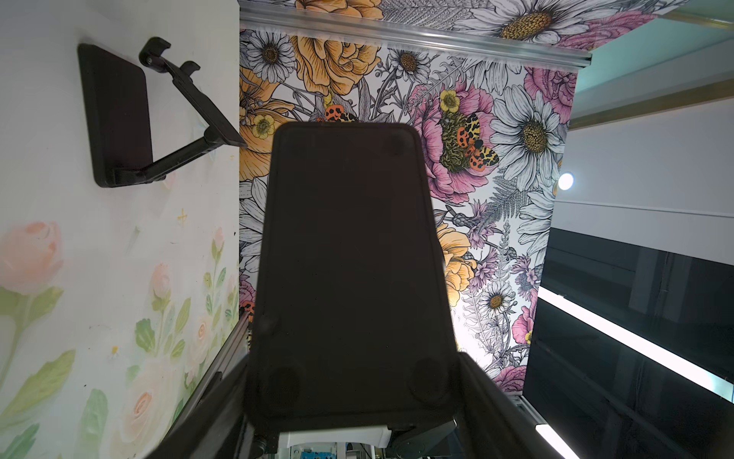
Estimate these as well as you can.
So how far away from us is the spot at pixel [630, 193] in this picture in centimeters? about 158.0cm
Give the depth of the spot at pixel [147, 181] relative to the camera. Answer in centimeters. about 27.4cm
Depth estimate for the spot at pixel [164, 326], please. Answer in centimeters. about 35.2cm
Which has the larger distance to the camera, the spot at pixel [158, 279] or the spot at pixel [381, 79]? the spot at pixel [381, 79]
